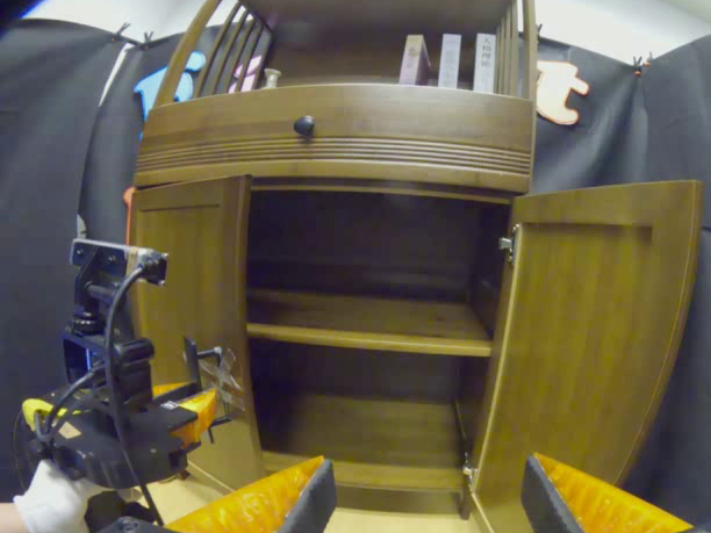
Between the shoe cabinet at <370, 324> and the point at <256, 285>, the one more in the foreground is the shoe cabinet at <370, 324>.
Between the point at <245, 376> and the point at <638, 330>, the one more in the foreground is the point at <638, 330>.
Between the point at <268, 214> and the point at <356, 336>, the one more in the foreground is the point at <356, 336>.
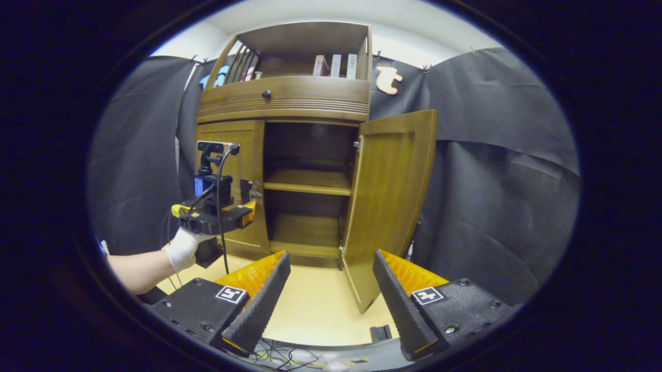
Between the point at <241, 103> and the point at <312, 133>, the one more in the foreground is the point at <241, 103>.
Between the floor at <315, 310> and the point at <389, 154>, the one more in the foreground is the point at <389, 154>.
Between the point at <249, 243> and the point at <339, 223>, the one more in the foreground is the point at <249, 243>.
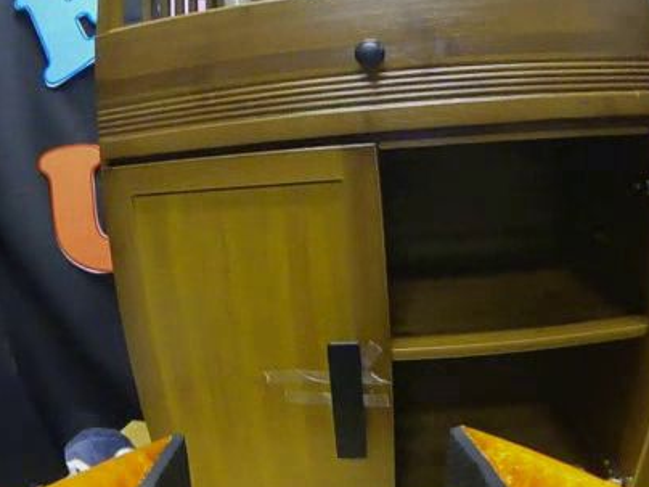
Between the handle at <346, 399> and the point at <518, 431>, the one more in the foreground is the handle at <346, 399>.
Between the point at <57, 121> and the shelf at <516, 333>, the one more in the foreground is the shelf at <516, 333>.
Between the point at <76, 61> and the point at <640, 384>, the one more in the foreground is the point at <640, 384>.
